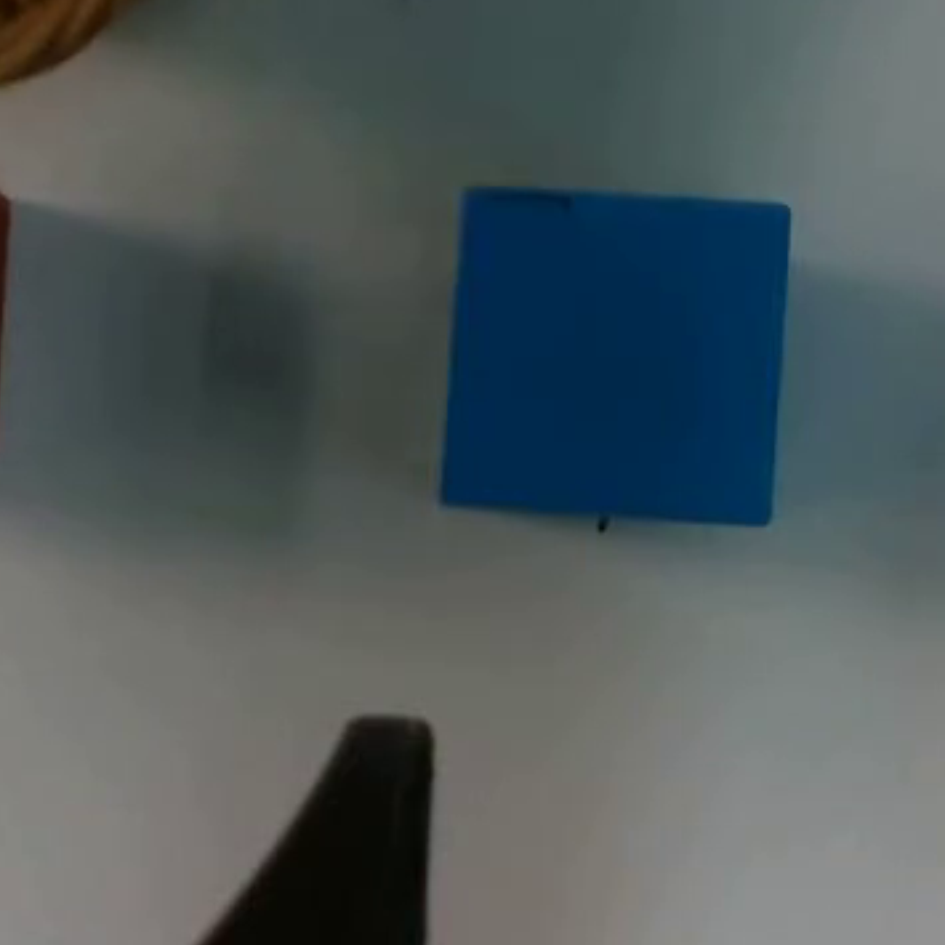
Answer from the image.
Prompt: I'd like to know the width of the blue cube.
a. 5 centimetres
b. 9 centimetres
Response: a

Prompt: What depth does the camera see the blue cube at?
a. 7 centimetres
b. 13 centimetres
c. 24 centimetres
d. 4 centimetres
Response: c

